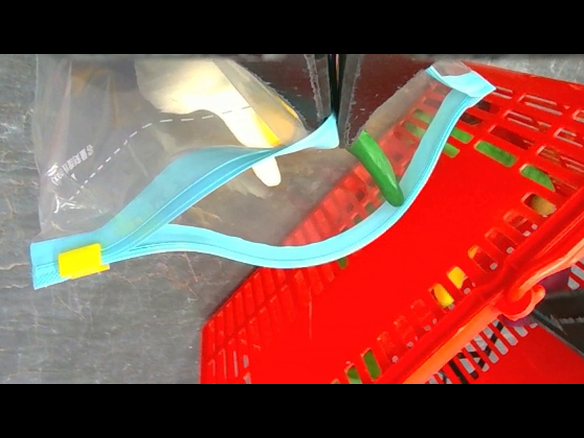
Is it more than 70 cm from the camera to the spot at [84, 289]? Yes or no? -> no
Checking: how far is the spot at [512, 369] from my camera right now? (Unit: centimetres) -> approx. 48.6 cm
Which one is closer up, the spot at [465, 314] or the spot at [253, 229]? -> the spot at [465, 314]
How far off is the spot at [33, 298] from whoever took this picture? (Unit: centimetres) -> approx. 42.8 cm
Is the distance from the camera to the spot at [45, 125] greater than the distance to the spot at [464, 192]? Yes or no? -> yes
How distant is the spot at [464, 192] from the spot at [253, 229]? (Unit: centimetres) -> approx. 21.5 cm
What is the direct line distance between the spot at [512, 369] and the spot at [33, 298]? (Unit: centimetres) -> approx. 48.4 cm
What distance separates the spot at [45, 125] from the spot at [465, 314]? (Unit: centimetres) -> approx. 31.2 cm
